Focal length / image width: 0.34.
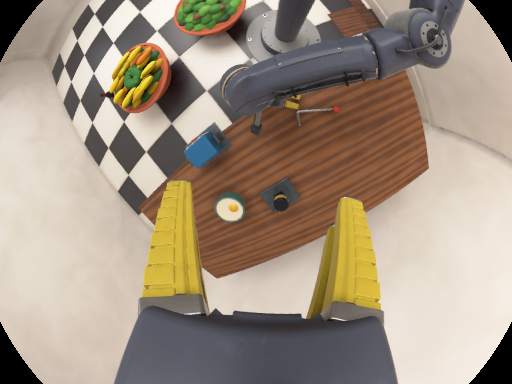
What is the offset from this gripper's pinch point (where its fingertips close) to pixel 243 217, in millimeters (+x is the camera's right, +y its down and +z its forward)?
(-57, 87, 538)

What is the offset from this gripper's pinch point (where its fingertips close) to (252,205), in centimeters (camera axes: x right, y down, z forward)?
(-2.1, 3.7, 50.9)

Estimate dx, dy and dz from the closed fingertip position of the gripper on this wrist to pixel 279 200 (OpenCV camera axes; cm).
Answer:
(6.8, 1.3, 40.7)

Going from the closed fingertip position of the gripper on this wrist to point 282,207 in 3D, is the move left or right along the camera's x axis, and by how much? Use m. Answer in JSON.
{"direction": "right", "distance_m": 0.080}

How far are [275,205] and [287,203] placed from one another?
40 mm

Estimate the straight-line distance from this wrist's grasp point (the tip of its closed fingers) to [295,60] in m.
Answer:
0.223

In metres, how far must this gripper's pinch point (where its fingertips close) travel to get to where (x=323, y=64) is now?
0.225

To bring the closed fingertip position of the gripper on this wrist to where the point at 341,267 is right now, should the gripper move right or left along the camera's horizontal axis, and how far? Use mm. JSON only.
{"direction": "right", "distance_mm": 33}

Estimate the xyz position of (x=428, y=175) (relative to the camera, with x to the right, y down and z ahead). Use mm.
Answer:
(1161, -111, 746)

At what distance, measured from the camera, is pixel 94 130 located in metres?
1.234

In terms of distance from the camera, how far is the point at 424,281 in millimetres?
418

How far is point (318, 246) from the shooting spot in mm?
1019

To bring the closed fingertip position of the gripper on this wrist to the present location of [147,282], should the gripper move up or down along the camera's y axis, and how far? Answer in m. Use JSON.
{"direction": "down", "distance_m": 0.021}

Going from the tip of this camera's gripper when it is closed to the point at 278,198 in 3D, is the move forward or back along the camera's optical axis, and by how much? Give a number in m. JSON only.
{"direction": "forward", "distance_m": 0.411}

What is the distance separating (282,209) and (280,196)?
44 mm

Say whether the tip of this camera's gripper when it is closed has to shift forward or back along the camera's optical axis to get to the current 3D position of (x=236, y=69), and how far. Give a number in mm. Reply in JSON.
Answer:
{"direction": "forward", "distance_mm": 101}

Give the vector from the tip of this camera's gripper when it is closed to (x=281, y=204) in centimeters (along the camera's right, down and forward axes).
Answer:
(7.6, 2.6, 41.3)

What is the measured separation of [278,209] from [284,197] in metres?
0.046

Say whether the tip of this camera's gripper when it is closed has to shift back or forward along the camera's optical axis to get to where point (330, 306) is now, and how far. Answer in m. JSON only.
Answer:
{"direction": "back", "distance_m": 0.095}

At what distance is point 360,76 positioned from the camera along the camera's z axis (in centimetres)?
19.0
